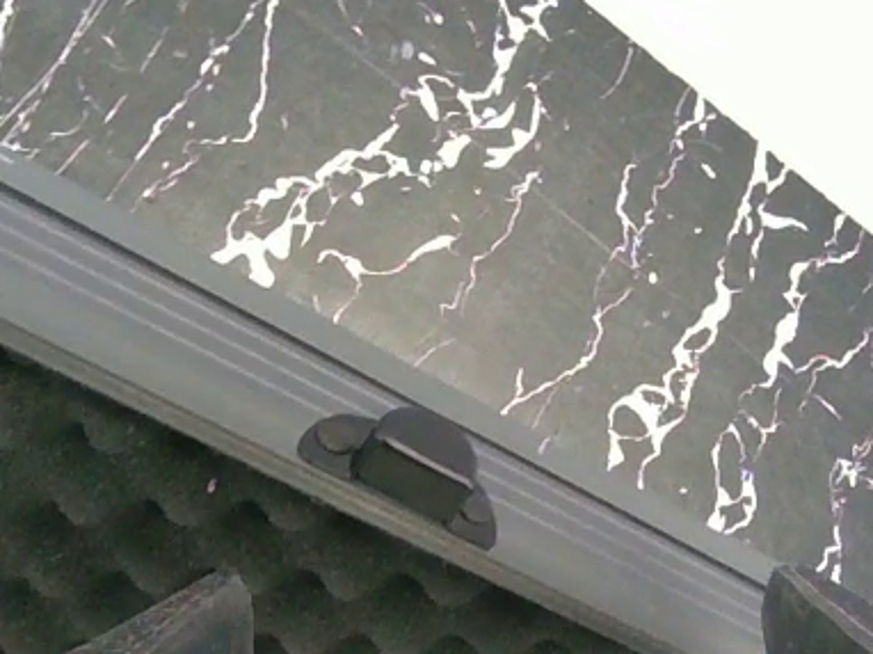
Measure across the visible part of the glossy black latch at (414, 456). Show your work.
Actual span ≈ 1.6 cm
Endpoints: (393, 500), (436, 414)
Span in the image = √((436 - 393)² + (500 - 414)²) = 96 px
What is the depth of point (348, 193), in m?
0.360
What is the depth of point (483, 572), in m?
0.159
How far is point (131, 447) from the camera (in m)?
0.172
